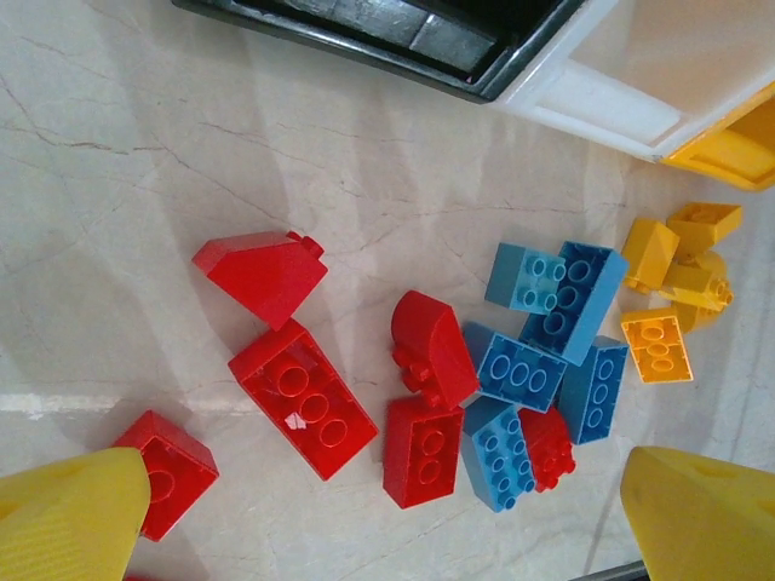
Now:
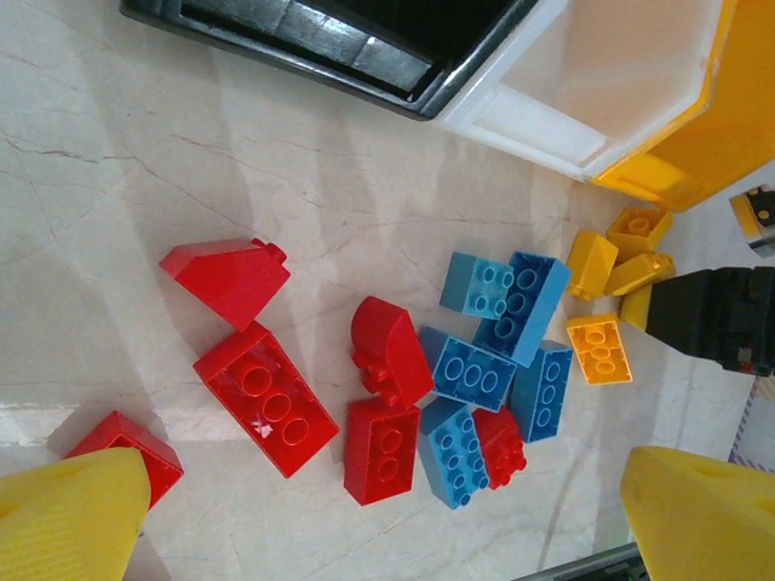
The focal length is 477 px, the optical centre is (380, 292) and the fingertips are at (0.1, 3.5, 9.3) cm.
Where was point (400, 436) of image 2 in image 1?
[442, 437]
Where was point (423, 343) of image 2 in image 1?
[467, 339]
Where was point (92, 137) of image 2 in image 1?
[122, 127]
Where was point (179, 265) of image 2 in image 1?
[212, 261]
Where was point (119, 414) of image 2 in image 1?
[154, 413]
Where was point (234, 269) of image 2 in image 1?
[268, 264]
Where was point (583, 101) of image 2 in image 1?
[655, 73]
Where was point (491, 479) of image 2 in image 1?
[537, 482]
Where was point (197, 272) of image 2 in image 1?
[231, 268]
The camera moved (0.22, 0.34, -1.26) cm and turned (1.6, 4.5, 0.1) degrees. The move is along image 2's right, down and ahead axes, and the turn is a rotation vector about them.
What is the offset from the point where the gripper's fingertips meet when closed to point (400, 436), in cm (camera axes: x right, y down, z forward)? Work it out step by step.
In image 1: (442, 437)
Lens distortion: small
Without the rotation = (442, 437) rotated by (-1.6, -4.5, -0.1) degrees = (405, 451)
Disparity in y = 451 - 436 = 15 px
Pixels from centre = 451 - 292 = 159 px
Depth = (focal length * move down - pixels from centre * move ahead) / disparity = (477 * 0.34 - 159 * (-1.26)) / 15 = (162.18 - (-200.34)) / 15 = 362.52 / 15 = 24.2 cm
Right of the camera = (x - centre x) * depth / focal length = (400 - 380) * 24.2 / 477 = 1.0 cm
Down from the camera = (y - centre y) * depth / focal length = (436 - 292) * 24.2 / 477 = 7.3 cm
From the fingertips = (right, down, depth) - fingertips = (1.0, 7.3, 24.2) - (0.1, 3.5, 9.3) = (0.9, 3.8, 14.9) cm
Between the fingers? no
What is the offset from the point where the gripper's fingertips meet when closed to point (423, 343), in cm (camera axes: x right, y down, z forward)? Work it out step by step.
In image 1: (467, 339)
Lens distortion: small
Without the rotation = (467, 339) rotated by (-1.6, -4.5, -0.1) degrees = (429, 352)
Disparity in y = 352 - 343 = 9 px, too small to triangulate
Depth by eye ~ 25.8 cm
Right of the camera = (x - centre x) * depth / focal length = (423 - 380) * 25.8 / 477 = 2.3 cm
Down from the camera = (y - centre y) * depth / focal length = (343 - 292) * 25.8 / 477 = 2.8 cm
From the fingertips = (right, down, depth) - fingertips = (2.3, 2.8, 25.8) - (0.1, 3.5, 9.3) = (2.2, -0.7, 16.5) cm
Between the fingers? no
